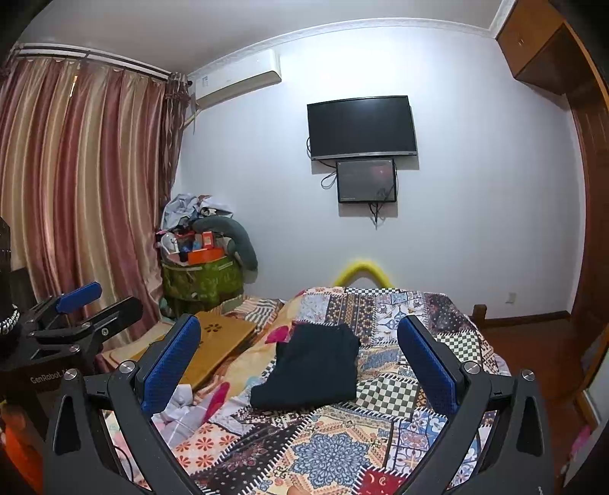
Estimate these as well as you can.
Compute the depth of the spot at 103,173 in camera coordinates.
1.21 metres
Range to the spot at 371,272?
1.61 metres
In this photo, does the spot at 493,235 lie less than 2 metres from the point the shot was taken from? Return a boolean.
True
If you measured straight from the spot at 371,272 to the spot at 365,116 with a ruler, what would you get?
1.09 metres
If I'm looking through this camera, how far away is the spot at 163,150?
1.76 metres
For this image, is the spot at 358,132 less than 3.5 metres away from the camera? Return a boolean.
True
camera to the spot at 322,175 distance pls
1.61 metres
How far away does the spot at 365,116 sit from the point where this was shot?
1.34 metres
